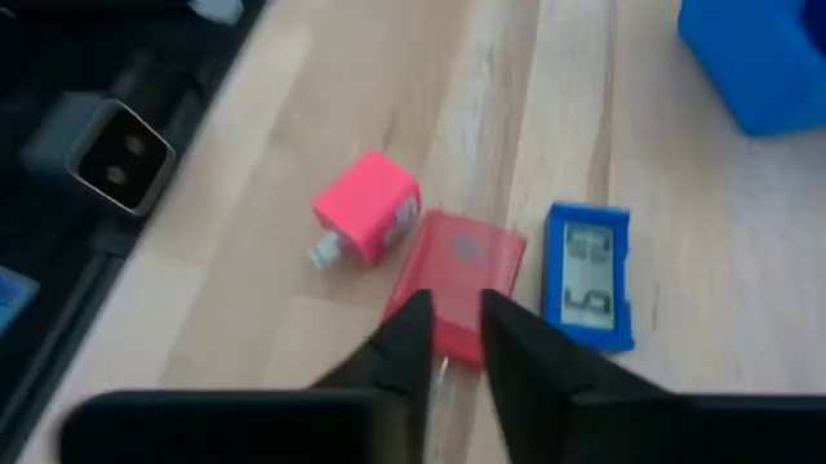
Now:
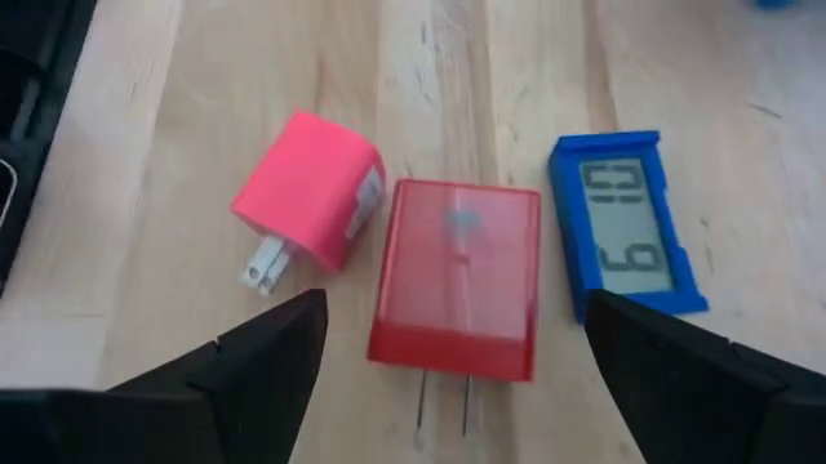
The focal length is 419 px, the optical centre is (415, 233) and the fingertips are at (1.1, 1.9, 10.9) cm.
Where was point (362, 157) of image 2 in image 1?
[407, 190]
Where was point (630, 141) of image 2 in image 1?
[607, 215]
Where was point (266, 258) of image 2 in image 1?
[327, 244]
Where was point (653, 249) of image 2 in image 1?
[607, 298]
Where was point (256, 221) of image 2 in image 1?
[328, 217]
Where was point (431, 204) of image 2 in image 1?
[448, 232]
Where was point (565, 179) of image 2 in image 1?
[553, 233]
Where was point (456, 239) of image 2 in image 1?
[460, 259]
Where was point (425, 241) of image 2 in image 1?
[438, 257]
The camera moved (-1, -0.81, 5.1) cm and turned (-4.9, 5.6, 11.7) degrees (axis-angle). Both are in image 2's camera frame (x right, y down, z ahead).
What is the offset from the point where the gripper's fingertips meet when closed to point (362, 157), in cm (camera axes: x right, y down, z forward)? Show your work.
Same point in image 1: (407, 190)
Lens distortion: small
Corrected for the turn = (407, 190) rotated by (4.9, -5.6, -11.7) degrees = (353, 160)
Shift in x = 353 - 362 = -9 px, too small to triangulate
Depth by eye ≈ 12.6 cm
Right of the camera = (x - centre x) × depth / focal length = (362 - 415) × 12.6 / 419 = -1.6 cm
Down from the camera = (y - centre y) × depth / focal length = (157 - 233) × 12.6 / 419 = -2.3 cm
Offset = (right, down, depth) - fingertips = (-1.6, -2.3, 12.6) - (1.1, 1.9, 10.9) = (-2.7, -4.2, 1.7) cm
Between the fingers? no
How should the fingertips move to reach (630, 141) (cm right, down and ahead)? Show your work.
Same point in image 1: (607, 215)
Lens distortion: small
Corrected for the turn = (607, 215) rotated by (4.9, -5.6, -11.7) degrees = (551, 147)
Shift in x = 551 - 630 = -79 px
Pixels from centre = 551 - 415 = 136 px
Depth = (focal length × move right - pixels from centre × move ahead) / shift = (419 × (-1) - 136 × 5.1) / (-79) = (-419 - 693.6) / (-79) = -1112.6 / (-79) = 14.1 cm
Right of the camera = (x - centre x) × depth / focal length = (630 - 415) × 14.1 / 419 = 7.2 cm
Down from the camera = (y - centre y) × depth / focal length = (141 - 233) × 14.1 / 419 = -3.1 cm
Offset = (right, down, depth) - fingertips = (7.2, -3.1, 14.1) - (1.1, 1.9, 10.9) = (6.1, -5.0, 3.2) cm
Between the fingers? no
